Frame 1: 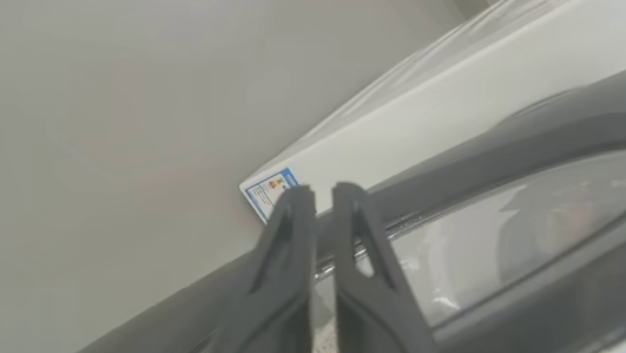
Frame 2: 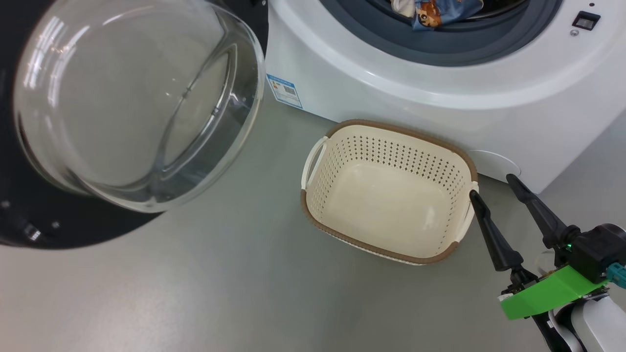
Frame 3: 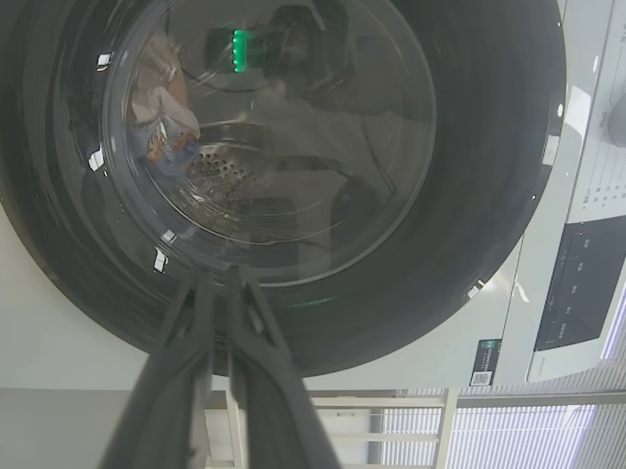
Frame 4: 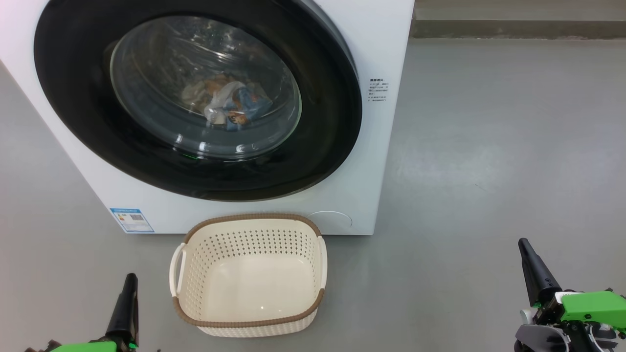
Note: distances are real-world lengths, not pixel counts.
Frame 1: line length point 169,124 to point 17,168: 0.212 m.
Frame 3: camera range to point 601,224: 0.541 m.
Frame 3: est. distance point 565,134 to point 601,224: 0.130 m.
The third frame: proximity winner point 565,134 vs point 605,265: Point 565,134.
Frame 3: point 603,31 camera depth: 0.449 m.
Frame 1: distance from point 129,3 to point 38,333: 0.462 m.
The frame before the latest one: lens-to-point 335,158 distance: 0.464 m.
